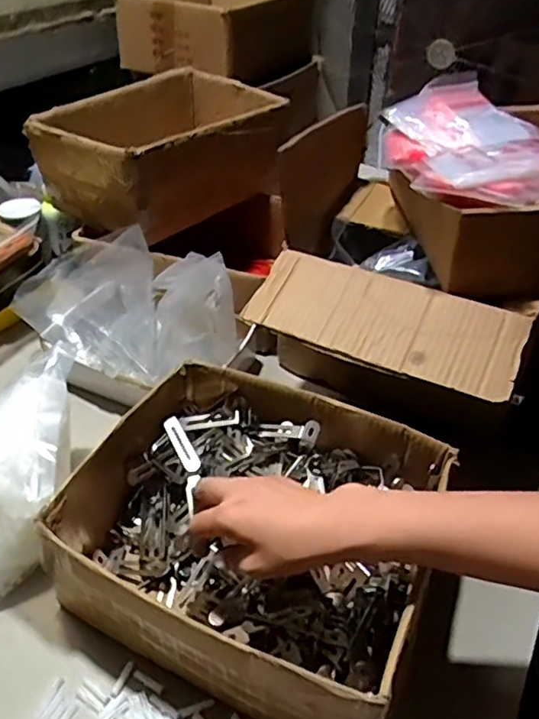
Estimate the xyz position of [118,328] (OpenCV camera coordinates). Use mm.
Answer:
(-209, -42, 830)

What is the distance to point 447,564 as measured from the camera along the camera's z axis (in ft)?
1.448

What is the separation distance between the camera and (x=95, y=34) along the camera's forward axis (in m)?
1.085

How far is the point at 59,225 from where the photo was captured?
967mm

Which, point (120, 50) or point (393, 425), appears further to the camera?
point (120, 50)

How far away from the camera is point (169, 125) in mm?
1080

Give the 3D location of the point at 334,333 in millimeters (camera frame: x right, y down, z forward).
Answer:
(70, -28, 650)

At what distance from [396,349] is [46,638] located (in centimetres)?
43.5

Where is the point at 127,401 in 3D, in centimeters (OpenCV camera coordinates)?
(-18.0, 5.3, 75.8)

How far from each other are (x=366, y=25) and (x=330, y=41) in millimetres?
171

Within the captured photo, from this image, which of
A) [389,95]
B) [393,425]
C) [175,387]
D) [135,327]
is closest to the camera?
[393,425]

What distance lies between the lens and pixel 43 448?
0.513 meters

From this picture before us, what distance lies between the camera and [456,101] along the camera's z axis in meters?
0.754

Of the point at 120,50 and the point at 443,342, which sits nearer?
the point at 443,342

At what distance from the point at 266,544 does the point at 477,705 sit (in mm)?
245

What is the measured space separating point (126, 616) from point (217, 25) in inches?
34.51

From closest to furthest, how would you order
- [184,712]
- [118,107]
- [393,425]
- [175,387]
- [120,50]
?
[184,712]
[393,425]
[175,387]
[118,107]
[120,50]

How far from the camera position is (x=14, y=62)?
103.8 cm

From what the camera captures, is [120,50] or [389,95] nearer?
[120,50]

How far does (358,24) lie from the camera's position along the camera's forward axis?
84.20 inches

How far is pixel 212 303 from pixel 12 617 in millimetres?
385

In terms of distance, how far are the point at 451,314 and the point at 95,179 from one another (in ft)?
1.647

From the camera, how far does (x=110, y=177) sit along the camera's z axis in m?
0.796
